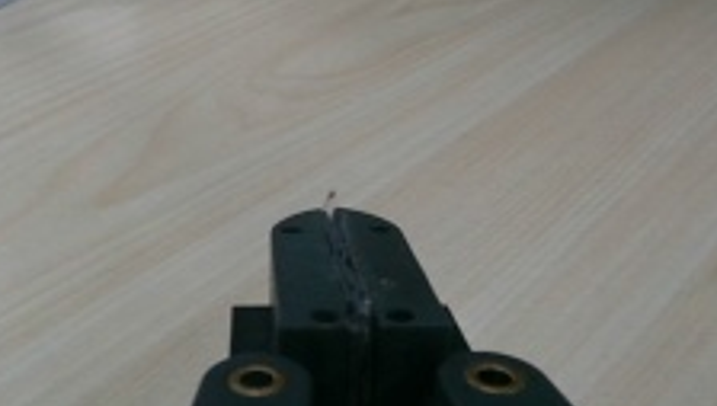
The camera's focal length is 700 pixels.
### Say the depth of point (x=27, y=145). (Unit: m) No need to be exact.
0.22 meters

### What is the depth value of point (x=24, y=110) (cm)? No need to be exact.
23 centimeters

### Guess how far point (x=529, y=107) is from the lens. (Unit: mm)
255 millimeters

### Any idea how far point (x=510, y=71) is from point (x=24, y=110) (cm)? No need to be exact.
18 centimeters

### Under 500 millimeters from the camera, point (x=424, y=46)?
yep

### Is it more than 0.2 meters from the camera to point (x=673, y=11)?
yep

